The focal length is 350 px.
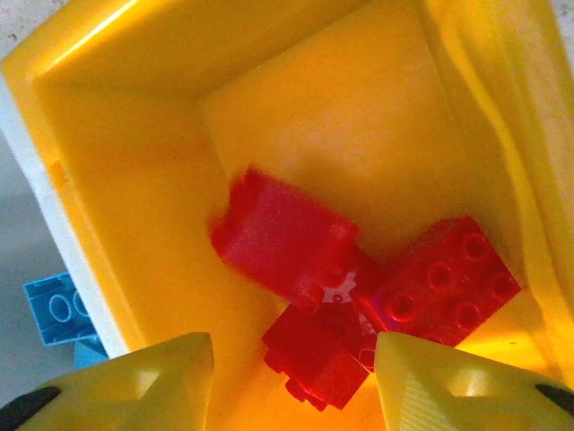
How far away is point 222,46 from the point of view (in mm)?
117

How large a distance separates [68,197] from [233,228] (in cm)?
5.2

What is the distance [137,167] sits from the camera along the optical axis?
11.8 cm

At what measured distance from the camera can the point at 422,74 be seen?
12.7cm

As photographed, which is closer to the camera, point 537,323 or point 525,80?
point 525,80

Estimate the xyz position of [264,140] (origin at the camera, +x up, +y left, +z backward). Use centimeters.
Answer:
(3.4, 1.1, -15.4)

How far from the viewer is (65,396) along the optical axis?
6.0 centimetres

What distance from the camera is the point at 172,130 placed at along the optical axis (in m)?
0.138

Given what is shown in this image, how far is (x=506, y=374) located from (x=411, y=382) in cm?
1.8

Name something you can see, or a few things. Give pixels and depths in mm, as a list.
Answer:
- orange-yellow bin (134,153): 118 mm

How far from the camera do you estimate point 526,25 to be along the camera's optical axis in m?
0.062

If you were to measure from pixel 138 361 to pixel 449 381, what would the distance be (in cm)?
6.4

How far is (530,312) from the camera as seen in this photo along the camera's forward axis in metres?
0.118

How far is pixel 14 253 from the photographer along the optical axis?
0.186 metres

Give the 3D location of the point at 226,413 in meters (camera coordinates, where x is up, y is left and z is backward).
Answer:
(-0.067, 0.021, -0.120)

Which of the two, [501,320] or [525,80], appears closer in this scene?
[525,80]

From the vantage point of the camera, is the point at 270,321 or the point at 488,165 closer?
the point at 488,165

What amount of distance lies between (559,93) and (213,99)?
127 mm
